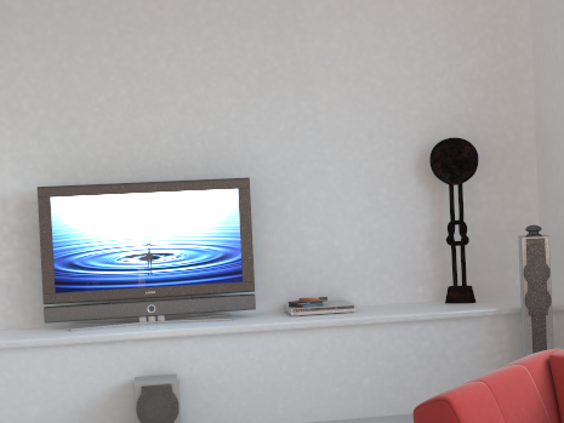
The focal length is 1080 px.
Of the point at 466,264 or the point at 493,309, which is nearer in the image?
the point at 493,309

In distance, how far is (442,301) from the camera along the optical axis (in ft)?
24.5

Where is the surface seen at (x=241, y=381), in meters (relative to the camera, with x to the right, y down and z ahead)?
(-0.25, 1.06, 6.73)

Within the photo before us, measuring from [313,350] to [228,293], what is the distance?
834mm

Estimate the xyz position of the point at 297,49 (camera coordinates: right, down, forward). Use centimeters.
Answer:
(11, -111, 736)

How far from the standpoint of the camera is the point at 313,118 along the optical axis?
24.2ft

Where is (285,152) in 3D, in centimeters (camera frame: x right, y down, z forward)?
(3, -41, 736)

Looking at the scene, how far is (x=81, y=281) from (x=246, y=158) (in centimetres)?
137

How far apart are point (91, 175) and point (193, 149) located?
0.69 meters

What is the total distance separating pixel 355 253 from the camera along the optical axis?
24.4 feet

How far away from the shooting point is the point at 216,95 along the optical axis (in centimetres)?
729

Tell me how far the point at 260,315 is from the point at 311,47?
1.86 meters

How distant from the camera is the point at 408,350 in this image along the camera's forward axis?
6872 mm

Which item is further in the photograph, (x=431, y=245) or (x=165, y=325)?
(x=431, y=245)

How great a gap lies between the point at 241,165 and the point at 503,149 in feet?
6.11

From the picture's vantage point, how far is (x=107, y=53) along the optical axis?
7.19 metres

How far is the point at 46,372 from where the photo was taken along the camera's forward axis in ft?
21.6

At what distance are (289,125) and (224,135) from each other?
1.46 feet

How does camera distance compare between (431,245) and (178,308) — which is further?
(431,245)

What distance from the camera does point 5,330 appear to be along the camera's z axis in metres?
7.05

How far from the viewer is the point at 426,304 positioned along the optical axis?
7.29 metres
